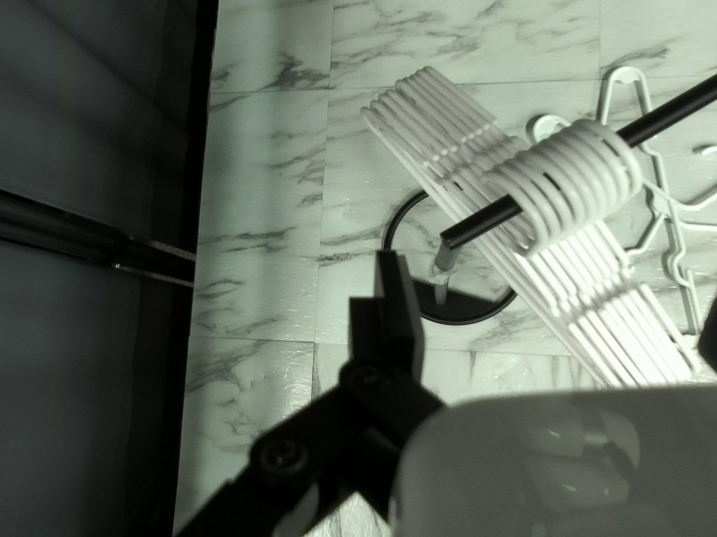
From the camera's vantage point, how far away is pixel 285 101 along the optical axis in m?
0.675

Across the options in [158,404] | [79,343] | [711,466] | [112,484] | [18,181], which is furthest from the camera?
[158,404]

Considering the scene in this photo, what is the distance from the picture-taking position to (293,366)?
623 mm

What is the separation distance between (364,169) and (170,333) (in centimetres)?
40.1

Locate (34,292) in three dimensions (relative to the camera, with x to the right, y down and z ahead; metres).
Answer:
(-0.337, 0.024, 0.554)

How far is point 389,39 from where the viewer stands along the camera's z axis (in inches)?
26.24

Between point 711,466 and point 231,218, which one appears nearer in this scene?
point 711,466

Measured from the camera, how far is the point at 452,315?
60.0 centimetres

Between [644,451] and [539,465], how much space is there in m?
0.015

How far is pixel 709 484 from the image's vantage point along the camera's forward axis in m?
0.071

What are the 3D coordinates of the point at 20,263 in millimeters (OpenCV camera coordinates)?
(-340, -5, 537)

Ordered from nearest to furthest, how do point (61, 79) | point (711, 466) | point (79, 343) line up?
point (711, 466) < point (61, 79) < point (79, 343)

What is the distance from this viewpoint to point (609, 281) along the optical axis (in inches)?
13.89

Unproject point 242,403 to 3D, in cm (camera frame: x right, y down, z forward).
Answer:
(-13.4, 15.7, 62.4)

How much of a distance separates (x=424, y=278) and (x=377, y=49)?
0.283m

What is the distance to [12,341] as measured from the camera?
0.522 m

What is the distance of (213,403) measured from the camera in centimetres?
62.9

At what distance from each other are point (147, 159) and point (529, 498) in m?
0.762

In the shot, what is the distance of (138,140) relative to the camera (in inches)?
28.42

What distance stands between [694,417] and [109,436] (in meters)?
0.715

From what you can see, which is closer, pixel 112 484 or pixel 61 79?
pixel 61 79

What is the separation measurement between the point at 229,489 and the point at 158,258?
72.9cm

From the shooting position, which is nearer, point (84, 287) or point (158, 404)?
point (84, 287)
